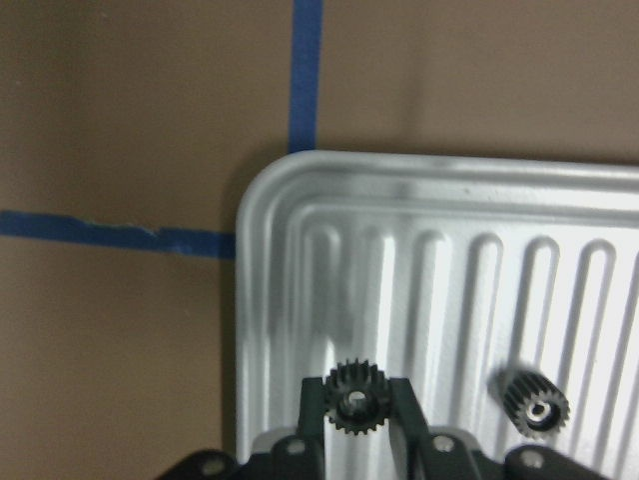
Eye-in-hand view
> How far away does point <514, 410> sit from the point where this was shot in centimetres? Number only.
16.9
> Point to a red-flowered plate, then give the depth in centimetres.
Not visible.
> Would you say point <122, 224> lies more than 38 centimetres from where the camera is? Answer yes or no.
No.
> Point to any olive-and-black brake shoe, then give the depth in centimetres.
No olive-and-black brake shoe visible.
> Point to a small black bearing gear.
<355, 395>
